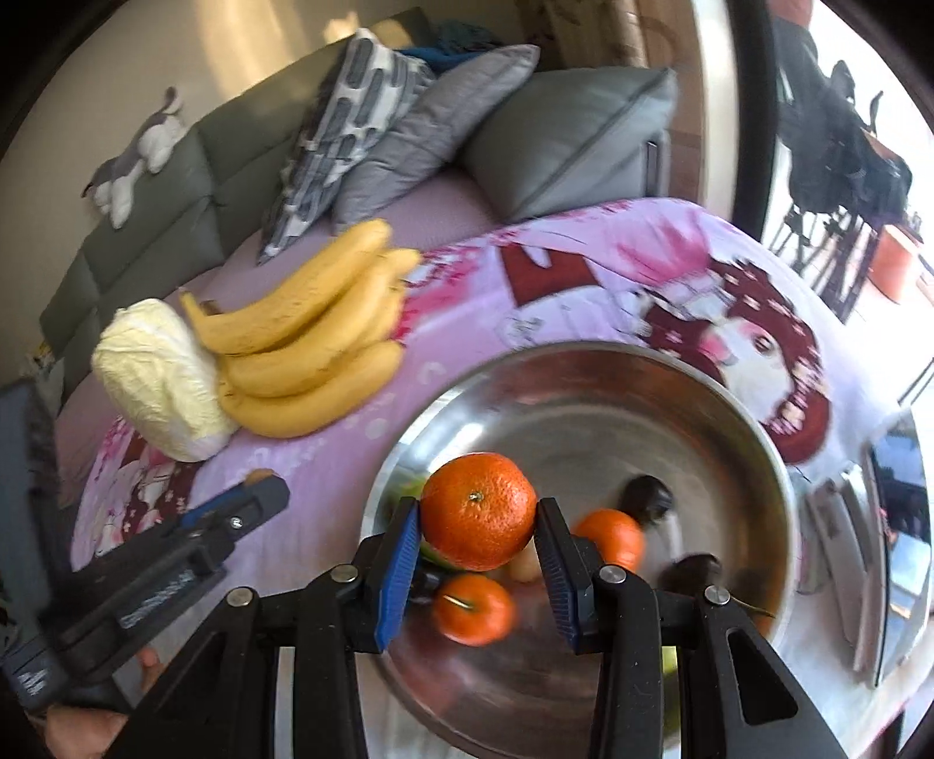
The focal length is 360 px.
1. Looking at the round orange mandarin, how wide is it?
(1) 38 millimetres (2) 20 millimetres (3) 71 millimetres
(1)
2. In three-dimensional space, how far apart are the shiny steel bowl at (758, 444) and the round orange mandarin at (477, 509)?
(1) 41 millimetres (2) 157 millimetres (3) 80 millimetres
(2)
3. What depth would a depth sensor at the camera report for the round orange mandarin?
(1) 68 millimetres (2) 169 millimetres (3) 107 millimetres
(3)
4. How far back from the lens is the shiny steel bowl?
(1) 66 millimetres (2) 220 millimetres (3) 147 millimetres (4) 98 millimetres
(3)
